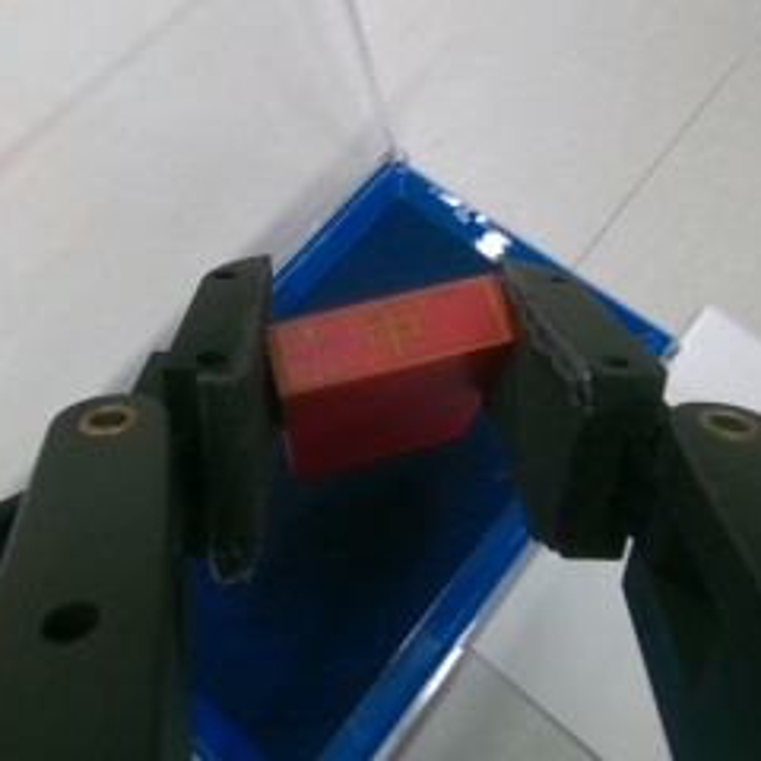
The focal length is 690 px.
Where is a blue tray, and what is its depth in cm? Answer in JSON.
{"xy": [363, 585], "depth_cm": 14.0}
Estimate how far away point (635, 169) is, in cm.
19.5
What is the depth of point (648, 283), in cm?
18.1
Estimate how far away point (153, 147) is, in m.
0.201
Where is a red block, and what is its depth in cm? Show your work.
Location: (391, 372)
Opposite edges: (281, 402), (509, 348)
Span in pixels = √((509 − 281)² + (402 − 348)²) = 234 px
Actual span ≈ 2.9 cm
Depth = focal length × actual span ÷ span in pixels = 690 × 2.9 ÷ 234 = 8.6 cm
